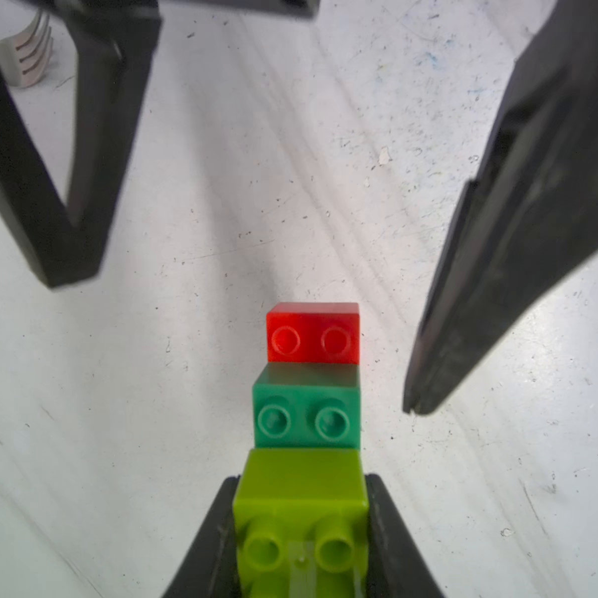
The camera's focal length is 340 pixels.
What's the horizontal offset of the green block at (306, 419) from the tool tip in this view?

0.1 centimeters to the right

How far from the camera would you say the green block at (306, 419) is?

8.5 centimeters

